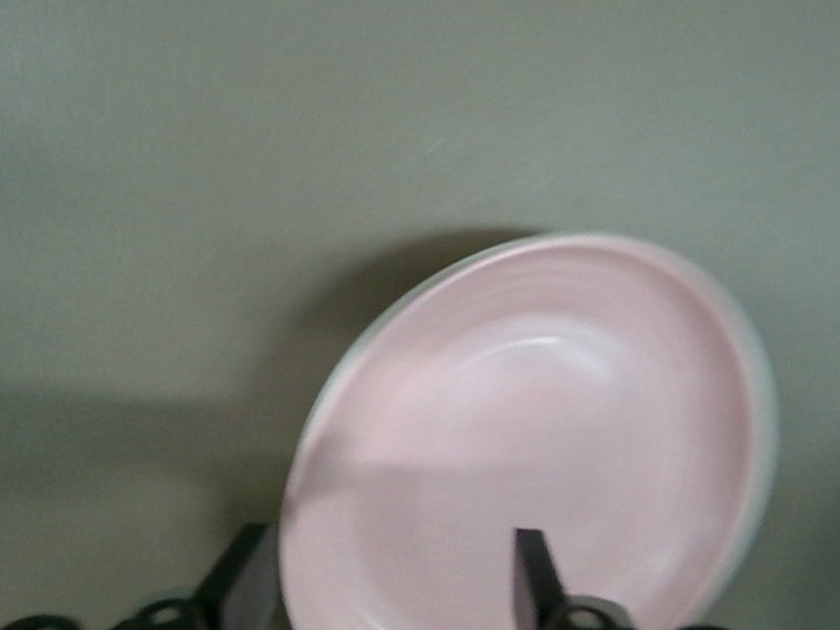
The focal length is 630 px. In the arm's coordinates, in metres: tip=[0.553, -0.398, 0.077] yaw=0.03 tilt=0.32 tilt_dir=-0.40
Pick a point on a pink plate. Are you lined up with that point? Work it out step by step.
Pink plate: pixel (568, 386)
Going straight down, the gripper lands at: (357, 498)
Offset right in the picture ≈ 0.079 m
Offset up in the picture ≈ 0.030 m
Picture right, in the arm's axes = (cos(yaw), sin(yaw)) = (cos(0.03), sin(0.03)) = (1.000, 0.030)
Picture up, in the arm's axes = (-sin(yaw), cos(yaw)) = (-0.030, 1.000)
Move = offset right × picture right + offset up × picture up = 0.079 × (1.000, 0.030) + 0.030 × (-0.030, 1.000) = (0.078, 0.032) m
New position = tip + move = (0.553, -0.398) + (0.078, 0.032) = (0.631, -0.366) m
Distance to move = √(0.078² + 0.032²) = 0.084 m
Lined up (within 0.02 m)? 0.084 ≥ 0.02, so no
